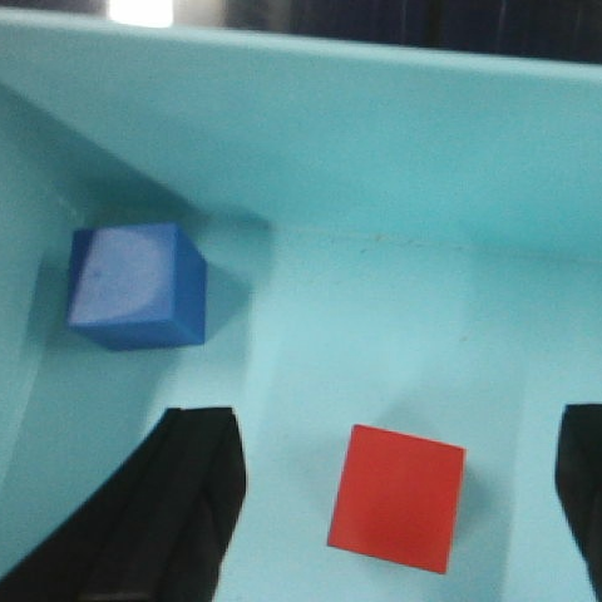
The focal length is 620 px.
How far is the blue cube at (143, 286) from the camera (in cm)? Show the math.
Real size ~ 4.7 cm
Edge pixels: (69, 286), (205, 286)
Apparent size = 205 - 69 = 136 px
Distance = focal length * real size / apparent size = 620 * 4.7 / 136 = 21.4 cm
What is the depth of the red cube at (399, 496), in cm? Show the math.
Real size ~ 3.6 cm
Edge pixels: (386, 558), (413, 436)
Apparent size = sqrt((413 - 386)**2 + (558 - 436)**2) = 125 px
Distance = focal length * real size / apparent size = 620 * 3.6 / 125 = 17.9 cm
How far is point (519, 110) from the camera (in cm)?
17.1
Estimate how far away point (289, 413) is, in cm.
23.4
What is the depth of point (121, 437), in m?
0.231
